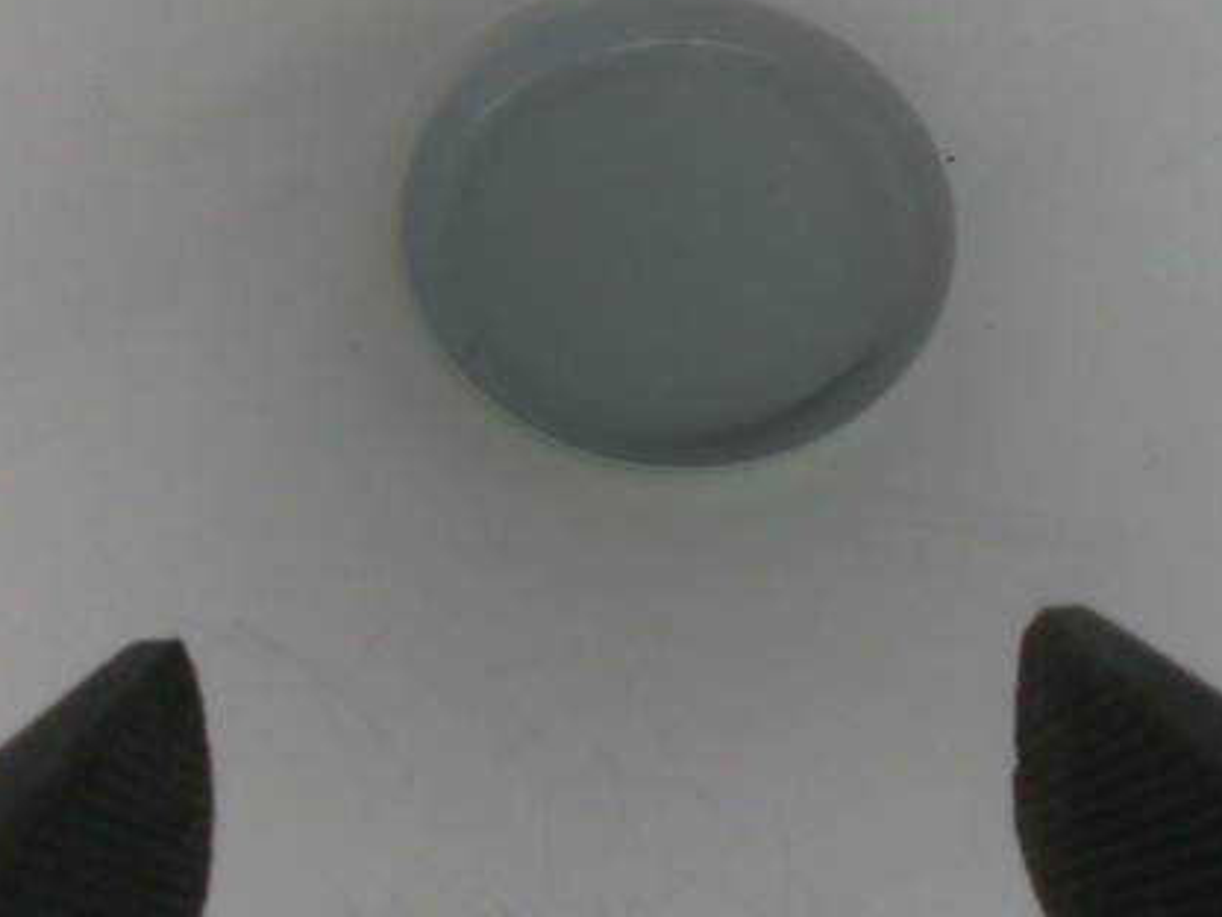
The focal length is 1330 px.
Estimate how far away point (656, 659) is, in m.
0.411
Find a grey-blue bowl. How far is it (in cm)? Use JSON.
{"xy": [680, 218], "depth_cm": 48.1}
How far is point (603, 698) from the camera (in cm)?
40.6
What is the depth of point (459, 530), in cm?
43.0
